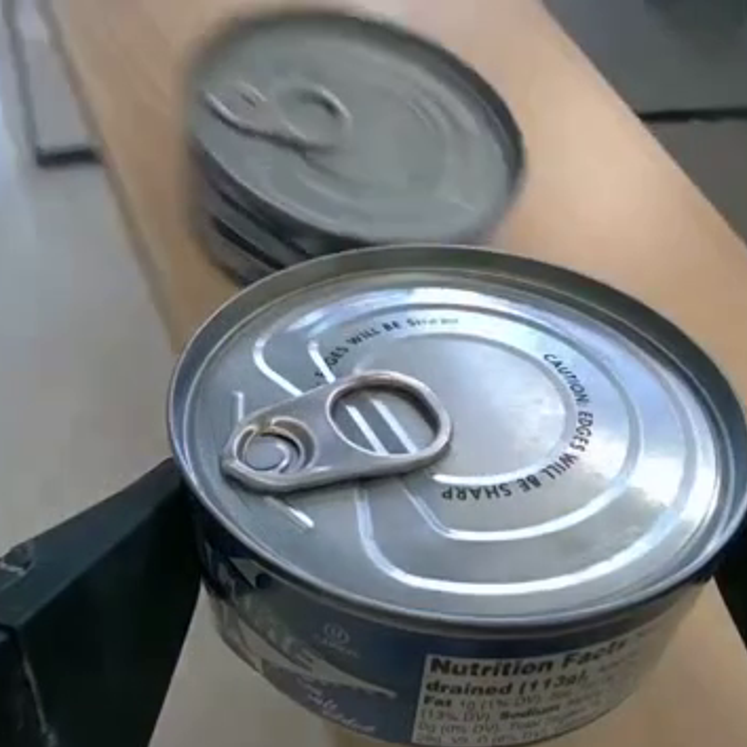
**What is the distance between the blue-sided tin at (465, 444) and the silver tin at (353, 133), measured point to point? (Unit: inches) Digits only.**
4

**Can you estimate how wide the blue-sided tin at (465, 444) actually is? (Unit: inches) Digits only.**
3

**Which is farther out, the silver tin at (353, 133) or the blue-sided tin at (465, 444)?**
silver tin

